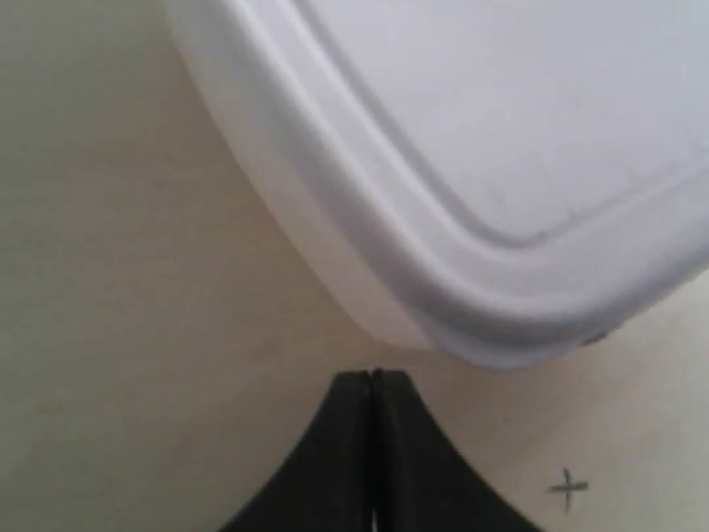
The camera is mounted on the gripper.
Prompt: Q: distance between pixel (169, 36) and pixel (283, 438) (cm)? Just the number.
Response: 10.2

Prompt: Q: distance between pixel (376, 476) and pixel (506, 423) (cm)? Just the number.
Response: 6.4

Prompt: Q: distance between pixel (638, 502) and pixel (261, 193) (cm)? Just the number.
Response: 11.6

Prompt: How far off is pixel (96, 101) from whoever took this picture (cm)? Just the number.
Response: 15.5

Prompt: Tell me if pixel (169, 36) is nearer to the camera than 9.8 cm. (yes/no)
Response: No.

